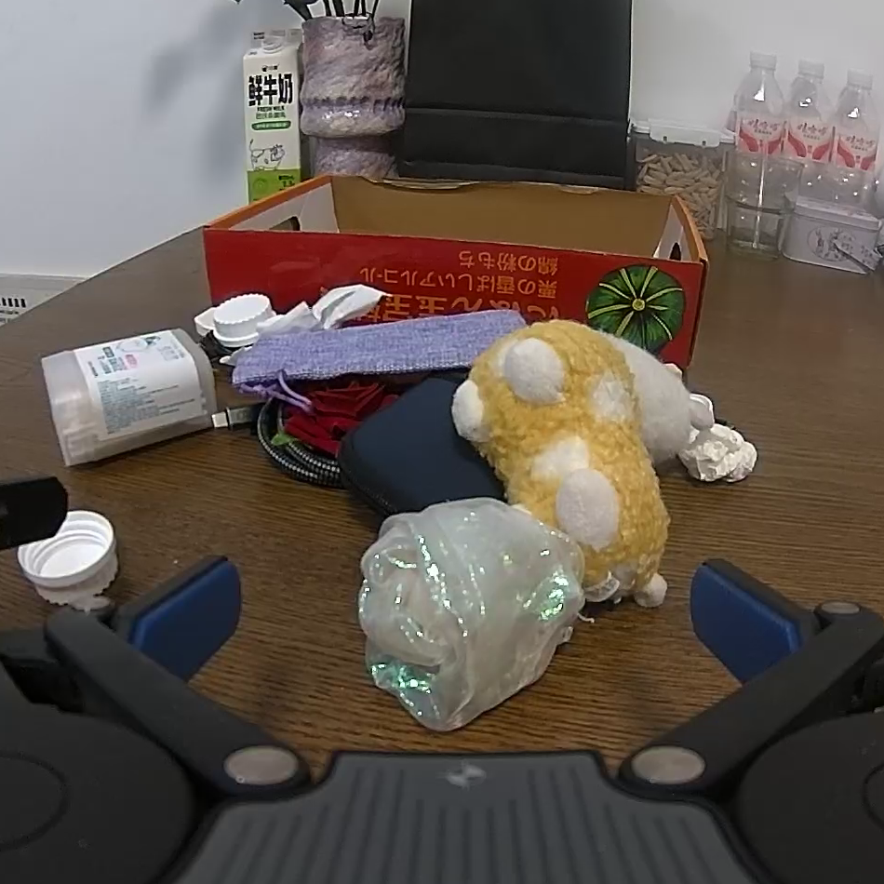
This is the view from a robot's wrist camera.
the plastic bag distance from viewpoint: 173 millimetres
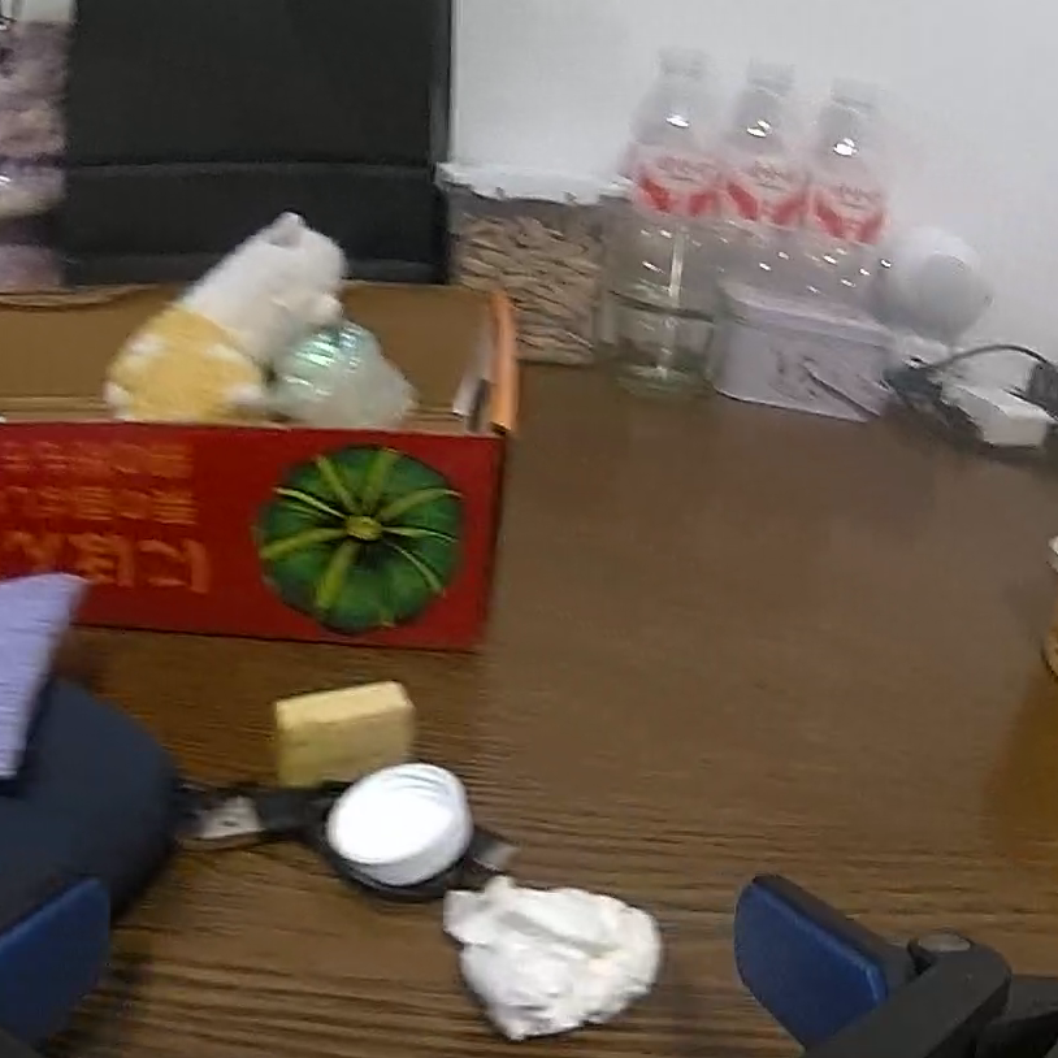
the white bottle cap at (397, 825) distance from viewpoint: 206 millimetres
